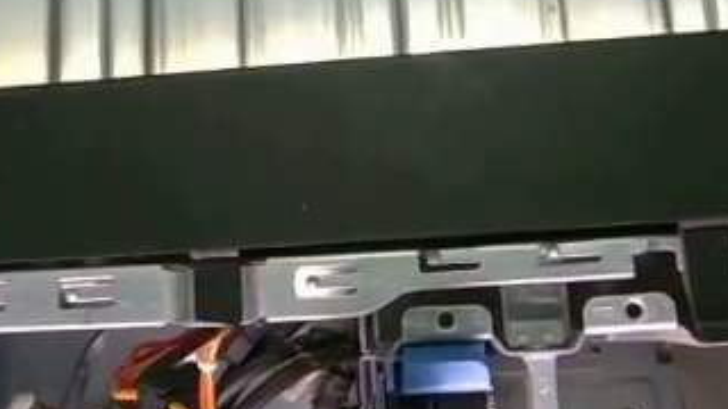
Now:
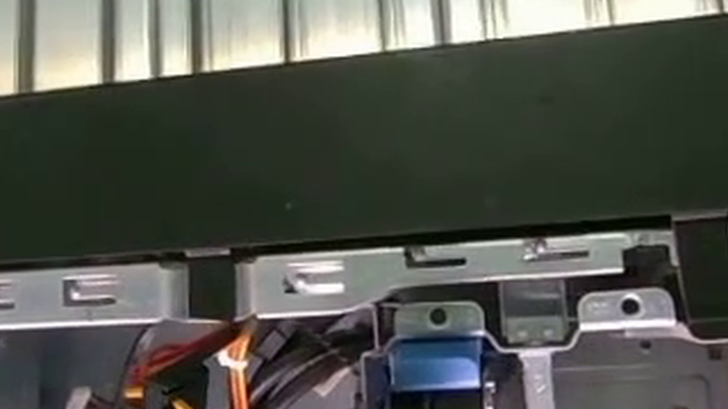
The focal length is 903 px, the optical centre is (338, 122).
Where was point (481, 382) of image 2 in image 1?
[487, 385]
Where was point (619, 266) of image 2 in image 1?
[630, 271]
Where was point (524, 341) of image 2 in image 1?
[526, 345]
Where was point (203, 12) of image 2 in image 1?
[156, 9]
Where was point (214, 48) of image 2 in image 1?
[168, 46]
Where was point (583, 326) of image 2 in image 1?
[588, 329]
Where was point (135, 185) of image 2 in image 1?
[140, 183]
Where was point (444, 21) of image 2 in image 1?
[402, 24]
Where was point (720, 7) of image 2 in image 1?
[667, 24]
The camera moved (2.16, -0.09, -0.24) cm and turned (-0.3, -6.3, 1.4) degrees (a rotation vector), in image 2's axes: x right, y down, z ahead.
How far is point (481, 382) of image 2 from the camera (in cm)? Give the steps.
In image 1: (487, 385)
Lens distortion: small
With the camera's turn undone = (487, 385) rotated by (0.3, 6.3, -1.4) degrees = (598, 381)
Shift in x = 598 - 481 = 117 px
Pixels from centre = 598 - 338 = 260 px
Depth = (focal length · move right - pixels from centre · move ahead) / shift = (903 · 2.16 - 260 · (-0.24)) / 117 = (1950.48 - (-62.4)) / 117 = 2012.88 / 117 = 17.2 cm
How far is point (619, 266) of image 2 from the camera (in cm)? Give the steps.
In image 1: (630, 271)
Lens distortion: small
With the camera's turn undone = (630, 271) rotated by (0.3, 6.3, -1.4) degrees = (748, 264)
Shift in x = 748 - 619 = 129 px
Pixels from centre = 748 - 338 = 410 px
Depth = (focal length · move right - pixels from centre · move ahead) / shift = (903 · 2.16 - 410 · (-0.24)) / 129 = (1950.48 - (-98.4)) / 129 = 2048.88 / 129 = 15.9 cm
